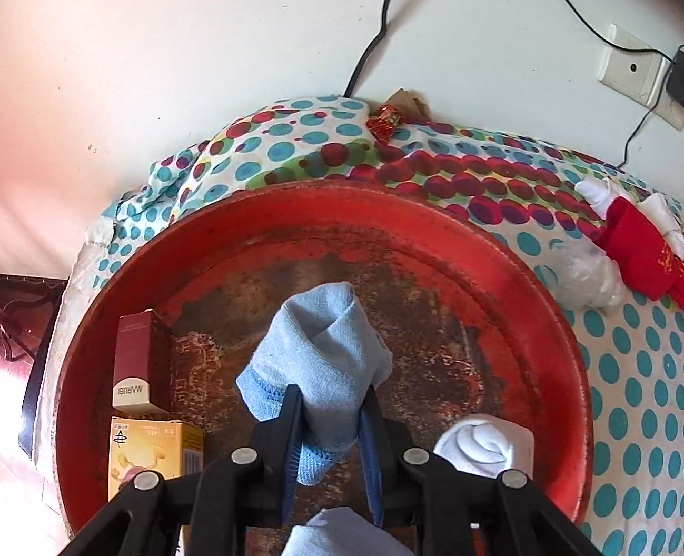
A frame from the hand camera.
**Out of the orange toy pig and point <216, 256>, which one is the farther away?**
not in the image

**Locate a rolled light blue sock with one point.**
<321, 355>

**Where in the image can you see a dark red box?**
<138, 360>

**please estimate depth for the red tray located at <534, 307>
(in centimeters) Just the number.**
17.1

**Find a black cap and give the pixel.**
black cap not visible

